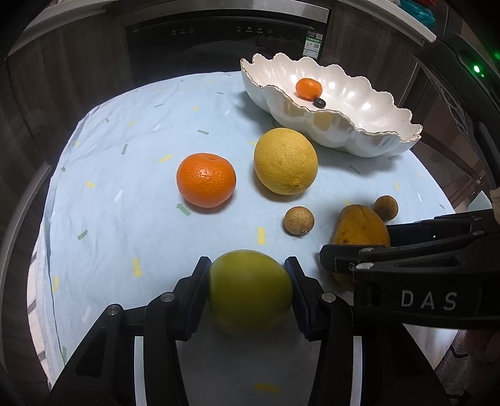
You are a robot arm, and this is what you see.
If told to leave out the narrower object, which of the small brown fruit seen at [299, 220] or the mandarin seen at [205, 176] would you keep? the mandarin
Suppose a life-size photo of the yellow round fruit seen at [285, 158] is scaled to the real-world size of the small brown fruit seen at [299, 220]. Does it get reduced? yes
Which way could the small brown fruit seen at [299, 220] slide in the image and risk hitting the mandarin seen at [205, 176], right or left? left
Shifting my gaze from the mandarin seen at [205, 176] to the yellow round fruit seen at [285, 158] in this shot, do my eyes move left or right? right
